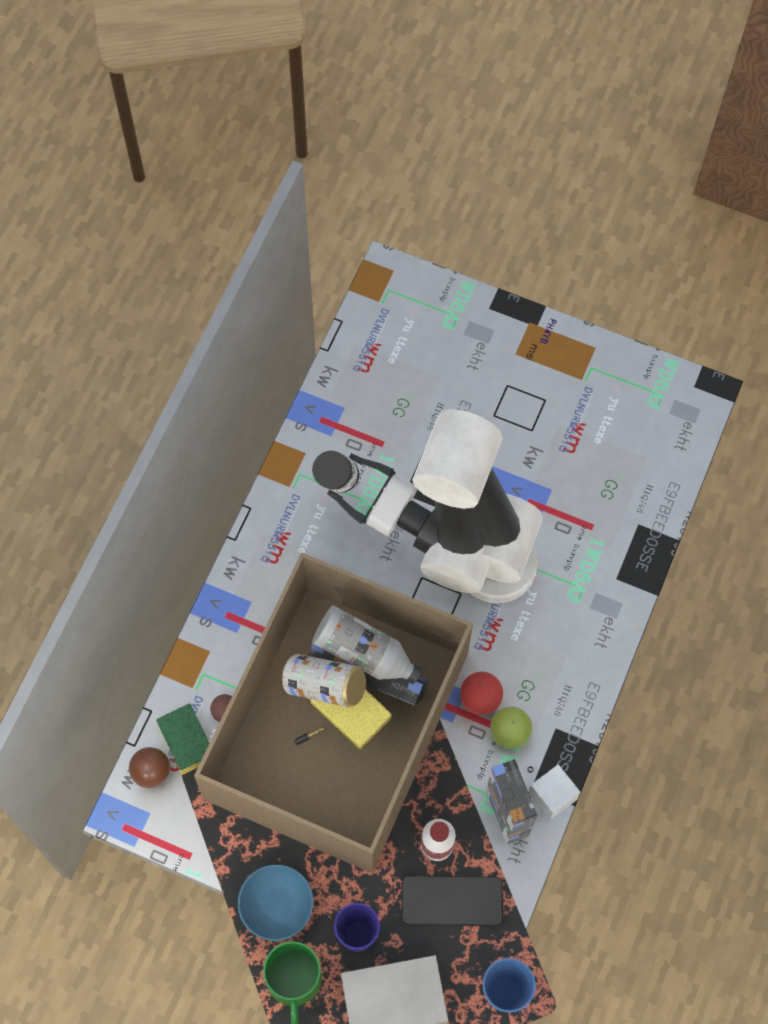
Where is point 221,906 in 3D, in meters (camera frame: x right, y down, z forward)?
(-0.322, 0.782, 3.631)

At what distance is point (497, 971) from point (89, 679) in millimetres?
882

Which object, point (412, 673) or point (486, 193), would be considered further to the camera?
point (486, 193)

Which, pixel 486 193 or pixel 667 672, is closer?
pixel 667 672

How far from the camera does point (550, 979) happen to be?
141.09 inches

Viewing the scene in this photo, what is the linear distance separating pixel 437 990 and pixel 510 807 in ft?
1.00

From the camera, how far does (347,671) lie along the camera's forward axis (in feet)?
9.39

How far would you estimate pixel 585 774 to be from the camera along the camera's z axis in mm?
2999

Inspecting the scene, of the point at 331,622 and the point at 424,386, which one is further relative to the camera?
the point at 424,386

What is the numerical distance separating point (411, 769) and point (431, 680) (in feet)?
0.73

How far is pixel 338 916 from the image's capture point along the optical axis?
2.81 m

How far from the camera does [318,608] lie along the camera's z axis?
309.6cm

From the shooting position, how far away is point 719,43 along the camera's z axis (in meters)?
4.37

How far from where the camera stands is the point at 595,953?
3602mm

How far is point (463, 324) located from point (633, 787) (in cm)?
105.9

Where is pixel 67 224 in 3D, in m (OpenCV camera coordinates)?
(-0.723, -0.657, 4.186)

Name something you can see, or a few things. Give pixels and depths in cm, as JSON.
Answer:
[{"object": "mug", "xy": [292, 975], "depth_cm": 287.6}, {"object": "box", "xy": [511, 801], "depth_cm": 281.3}]

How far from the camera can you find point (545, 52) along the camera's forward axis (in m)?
4.36
